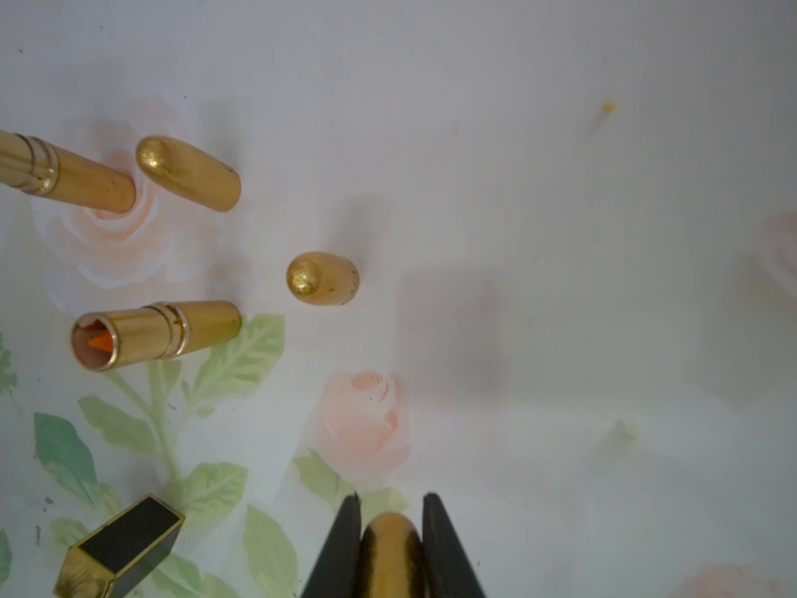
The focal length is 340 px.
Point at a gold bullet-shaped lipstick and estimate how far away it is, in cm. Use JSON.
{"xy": [82, 190], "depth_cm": 13.5}
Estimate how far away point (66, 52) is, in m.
0.157
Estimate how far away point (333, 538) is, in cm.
7.6
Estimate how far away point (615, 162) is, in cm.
12.4
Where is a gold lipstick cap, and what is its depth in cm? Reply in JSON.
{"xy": [175, 164], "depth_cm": 11.8}
